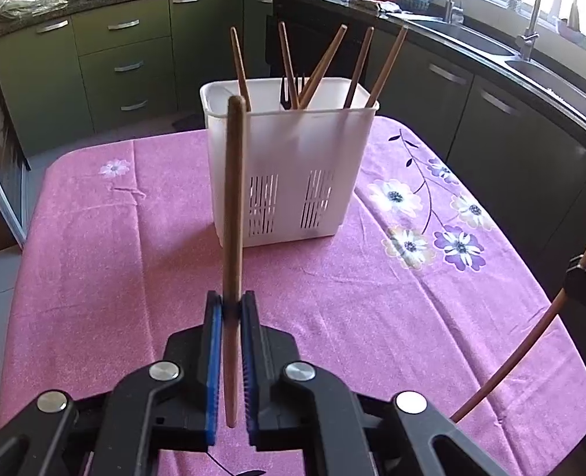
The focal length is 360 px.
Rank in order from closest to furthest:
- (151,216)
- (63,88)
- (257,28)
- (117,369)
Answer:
(117,369)
(151,216)
(63,88)
(257,28)

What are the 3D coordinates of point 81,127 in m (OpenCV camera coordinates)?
(-1.059, -0.560, 1.514)

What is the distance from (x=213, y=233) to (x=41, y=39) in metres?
1.48

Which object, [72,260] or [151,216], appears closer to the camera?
[72,260]

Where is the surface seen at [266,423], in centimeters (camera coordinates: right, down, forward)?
(-0.4, 4.0, 6.9)

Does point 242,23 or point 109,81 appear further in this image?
point 242,23

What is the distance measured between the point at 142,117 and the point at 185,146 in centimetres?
145.6

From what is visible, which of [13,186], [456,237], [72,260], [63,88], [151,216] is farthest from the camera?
[63,88]

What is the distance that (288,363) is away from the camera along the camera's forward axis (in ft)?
0.28

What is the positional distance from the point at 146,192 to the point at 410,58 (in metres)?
0.92

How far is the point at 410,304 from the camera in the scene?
0.34 m

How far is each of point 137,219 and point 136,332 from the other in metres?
0.15

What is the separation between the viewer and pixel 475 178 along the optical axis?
0.94 metres

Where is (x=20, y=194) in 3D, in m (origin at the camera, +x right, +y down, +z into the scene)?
(-1.211, -0.181, 1.250)

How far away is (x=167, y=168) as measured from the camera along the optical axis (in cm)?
44.4

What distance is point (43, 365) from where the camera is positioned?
242 mm

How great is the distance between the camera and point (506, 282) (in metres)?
0.38

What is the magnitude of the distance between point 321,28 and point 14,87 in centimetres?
138.2

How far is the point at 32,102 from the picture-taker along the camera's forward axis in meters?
1.25

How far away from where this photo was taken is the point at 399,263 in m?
0.38

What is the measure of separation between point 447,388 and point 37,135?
1889 millimetres

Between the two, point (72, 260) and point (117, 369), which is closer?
point (117, 369)

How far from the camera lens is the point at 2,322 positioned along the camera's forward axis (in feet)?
3.00
